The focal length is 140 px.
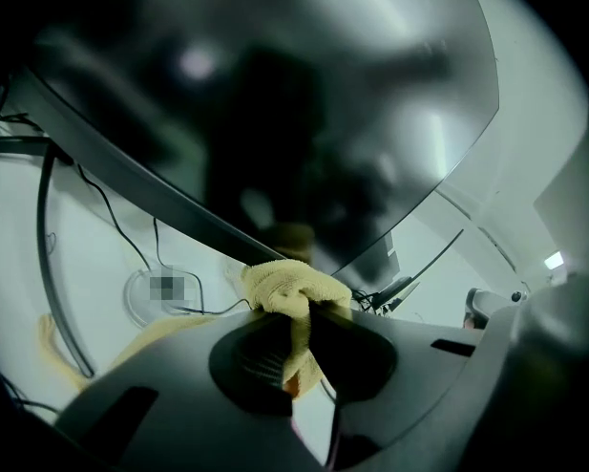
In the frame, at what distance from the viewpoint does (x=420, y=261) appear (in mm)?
2282

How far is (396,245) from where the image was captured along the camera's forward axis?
268.6 cm

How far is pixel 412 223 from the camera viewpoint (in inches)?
104.04

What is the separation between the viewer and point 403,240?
263.6cm

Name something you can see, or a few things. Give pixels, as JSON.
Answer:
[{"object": "yellow cloth", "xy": [289, 284]}]

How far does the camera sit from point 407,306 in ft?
6.892

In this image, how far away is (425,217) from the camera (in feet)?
8.263

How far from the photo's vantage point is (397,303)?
1163 mm

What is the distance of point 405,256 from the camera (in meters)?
2.500
